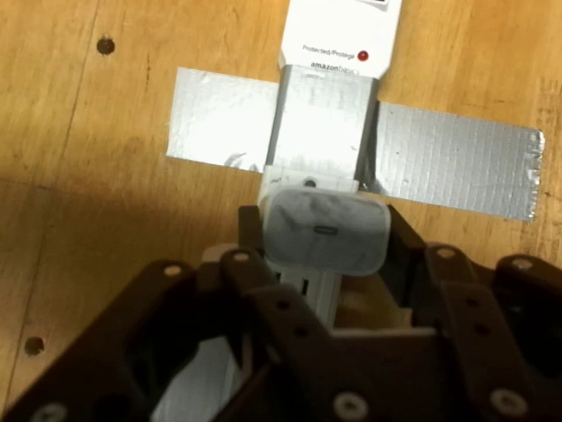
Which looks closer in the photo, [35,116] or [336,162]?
[336,162]

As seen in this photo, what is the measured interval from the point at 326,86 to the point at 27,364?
20.5 cm

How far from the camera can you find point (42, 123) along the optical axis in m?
0.22

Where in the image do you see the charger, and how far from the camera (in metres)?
(326, 237), 0.155 metres

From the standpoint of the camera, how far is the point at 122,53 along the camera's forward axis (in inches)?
8.89

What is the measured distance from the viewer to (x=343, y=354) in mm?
78

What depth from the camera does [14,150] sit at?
221mm

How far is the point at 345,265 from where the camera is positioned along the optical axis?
6.13 inches

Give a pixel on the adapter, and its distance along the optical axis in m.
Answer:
[341, 34], 0.201 m

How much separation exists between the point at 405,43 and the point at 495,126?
62 millimetres

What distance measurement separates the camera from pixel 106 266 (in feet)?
0.72

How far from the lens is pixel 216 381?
21.6 cm

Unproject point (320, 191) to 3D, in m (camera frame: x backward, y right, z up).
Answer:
(-0.157, 0.014, 0.007)

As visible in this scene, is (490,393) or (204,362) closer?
(490,393)

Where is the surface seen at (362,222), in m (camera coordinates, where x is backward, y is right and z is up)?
(-0.154, 0.028, -0.004)

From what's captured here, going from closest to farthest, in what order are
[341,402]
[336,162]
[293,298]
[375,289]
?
1. [341,402]
2. [293,298]
3. [336,162]
4. [375,289]

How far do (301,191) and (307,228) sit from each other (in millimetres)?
13

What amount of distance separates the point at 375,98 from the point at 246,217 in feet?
0.30

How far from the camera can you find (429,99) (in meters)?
0.23
